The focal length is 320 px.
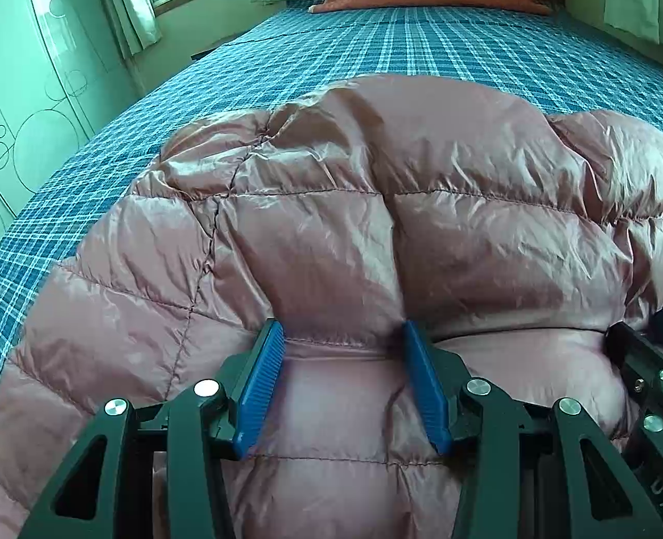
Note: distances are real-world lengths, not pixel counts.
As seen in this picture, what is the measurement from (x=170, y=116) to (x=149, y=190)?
309 millimetres

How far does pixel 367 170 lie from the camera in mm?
130

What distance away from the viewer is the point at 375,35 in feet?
1.68

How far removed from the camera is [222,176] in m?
0.14

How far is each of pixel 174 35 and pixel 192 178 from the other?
2311 millimetres

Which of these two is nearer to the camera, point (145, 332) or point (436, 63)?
point (145, 332)

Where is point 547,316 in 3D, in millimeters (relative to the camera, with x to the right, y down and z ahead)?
(85, 20, 104)

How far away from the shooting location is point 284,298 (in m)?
0.12

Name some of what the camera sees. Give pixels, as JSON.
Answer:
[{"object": "pale green wardrobe", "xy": [9, 97]}]

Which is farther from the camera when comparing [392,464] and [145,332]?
[145,332]

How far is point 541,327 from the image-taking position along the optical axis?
0.350 ft

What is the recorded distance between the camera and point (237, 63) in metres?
0.53

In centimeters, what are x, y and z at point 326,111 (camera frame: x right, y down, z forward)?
(-0.3, -7.8, 14.5)

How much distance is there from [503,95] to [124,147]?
42.8 cm

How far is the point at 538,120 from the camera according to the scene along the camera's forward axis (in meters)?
0.13

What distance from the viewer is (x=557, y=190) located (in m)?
0.12

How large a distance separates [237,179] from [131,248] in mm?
61

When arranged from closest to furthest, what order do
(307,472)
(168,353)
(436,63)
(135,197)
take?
1. (307,472)
2. (168,353)
3. (135,197)
4. (436,63)
